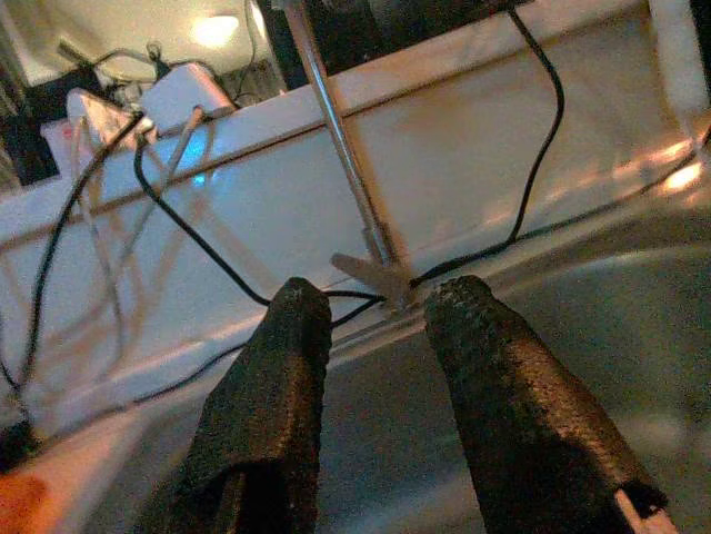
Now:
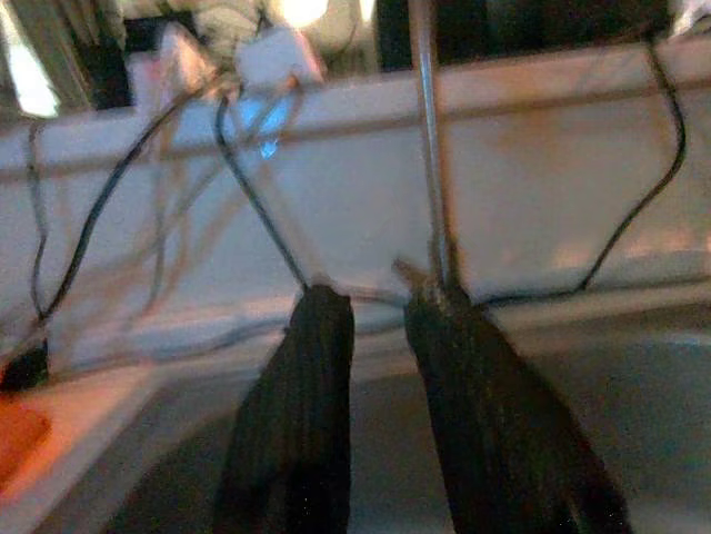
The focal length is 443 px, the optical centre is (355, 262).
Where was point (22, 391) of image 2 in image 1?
[14, 462]
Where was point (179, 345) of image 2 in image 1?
[157, 382]
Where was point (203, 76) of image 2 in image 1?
[117, 125]
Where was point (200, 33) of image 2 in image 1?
[104, 85]
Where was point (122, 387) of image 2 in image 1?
[111, 435]
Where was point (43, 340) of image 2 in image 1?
[24, 412]
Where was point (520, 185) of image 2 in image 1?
[434, 159]
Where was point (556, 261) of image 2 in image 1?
[482, 222]
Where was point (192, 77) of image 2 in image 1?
[106, 129]
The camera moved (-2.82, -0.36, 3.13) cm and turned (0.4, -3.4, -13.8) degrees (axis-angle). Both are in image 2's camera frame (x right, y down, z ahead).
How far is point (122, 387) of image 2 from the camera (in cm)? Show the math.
Match in image 1: (111, 435)
Lens distortion: small
Without the rotation = (111, 435) rotated by (-0.4, 3.4, 13.8) degrees = (110, 375)
Shift in x = 110 − 122 = -12 px
Pixels from centre = 110 − 355 = -245 px
Depth = (focal length × move right − pixels from centre × move ahead) ÷ shift = (443 × (-2.82) − (-245) × 3.13) ÷ (-12) = (-1249.26 − (-766.85)) ÷ (-12) = -482.41 ÷ (-12) = 40.2 cm
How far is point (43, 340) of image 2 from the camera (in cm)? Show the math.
Match in image 1: (24, 412)
Lens distortion: small
Without the rotation = (24, 412) rotated by (-0.4, 3.4, 13.8) degrees = (38, 332)
Shift in y = 332 − 340 = -8 px, too small to triangulate
Estimated depth ≈ 43.0 cm
